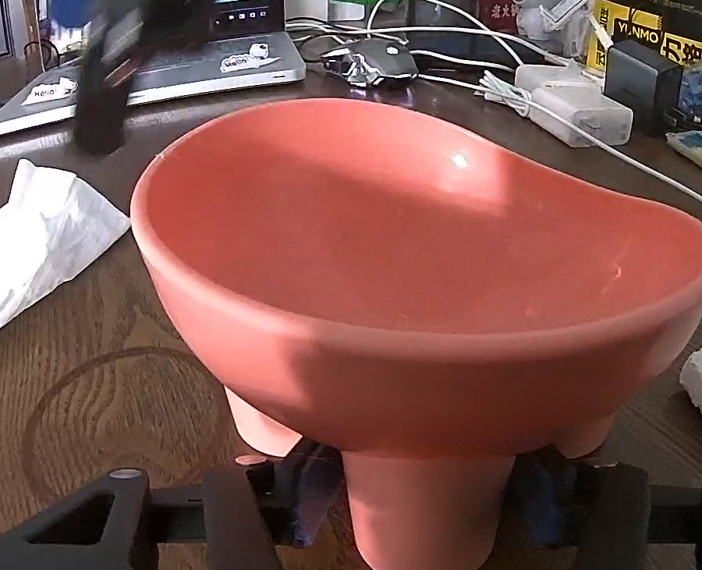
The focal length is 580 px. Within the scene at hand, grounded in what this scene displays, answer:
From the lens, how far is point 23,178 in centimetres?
24.5

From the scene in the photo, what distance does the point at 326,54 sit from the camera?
21.29 inches

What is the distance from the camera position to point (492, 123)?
0.40 meters

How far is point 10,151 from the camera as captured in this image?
0.42m

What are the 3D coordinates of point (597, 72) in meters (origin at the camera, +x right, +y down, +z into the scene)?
(0.229, -0.206, 0.491)

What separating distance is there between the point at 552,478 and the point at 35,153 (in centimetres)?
45.3

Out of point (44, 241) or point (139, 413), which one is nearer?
point (139, 413)

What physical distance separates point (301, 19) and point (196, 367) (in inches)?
26.70

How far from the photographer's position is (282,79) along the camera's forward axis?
0.49m

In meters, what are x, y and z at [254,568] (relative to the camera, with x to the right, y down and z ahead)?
(-0.014, 0.037, 0.069)

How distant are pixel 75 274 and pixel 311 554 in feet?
0.59

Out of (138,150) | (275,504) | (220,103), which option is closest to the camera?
(275,504)

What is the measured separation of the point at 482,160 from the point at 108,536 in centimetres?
15.1

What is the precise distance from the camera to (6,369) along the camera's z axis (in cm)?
20.4

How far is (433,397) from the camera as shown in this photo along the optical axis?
0.08m

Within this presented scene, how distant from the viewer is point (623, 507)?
75mm

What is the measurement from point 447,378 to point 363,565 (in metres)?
0.09

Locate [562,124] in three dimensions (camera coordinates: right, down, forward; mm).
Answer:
(140, -110, 361)

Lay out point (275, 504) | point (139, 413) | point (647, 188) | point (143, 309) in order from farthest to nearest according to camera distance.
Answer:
point (647, 188)
point (143, 309)
point (139, 413)
point (275, 504)

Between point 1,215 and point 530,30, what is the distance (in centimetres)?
61.5

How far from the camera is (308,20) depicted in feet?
2.46

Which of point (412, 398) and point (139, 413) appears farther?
point (139, 413)
